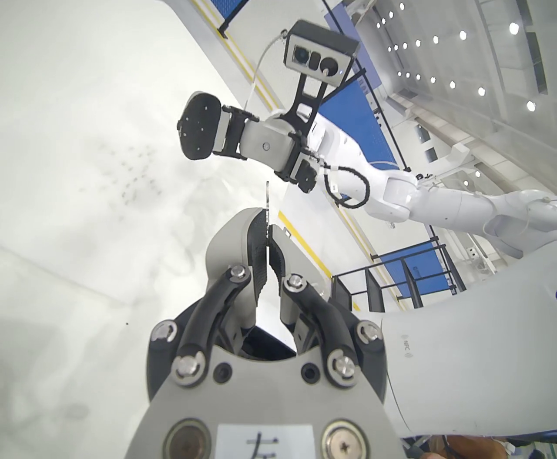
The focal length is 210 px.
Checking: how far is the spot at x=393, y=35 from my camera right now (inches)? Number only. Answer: 196.2
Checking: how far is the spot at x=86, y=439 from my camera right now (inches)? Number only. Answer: 6.3
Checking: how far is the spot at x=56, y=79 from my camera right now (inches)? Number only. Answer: 9.0
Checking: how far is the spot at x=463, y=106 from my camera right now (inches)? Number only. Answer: 178.8
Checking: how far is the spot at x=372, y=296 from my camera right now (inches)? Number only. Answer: 73.1
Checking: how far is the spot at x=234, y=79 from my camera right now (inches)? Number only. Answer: 92.3
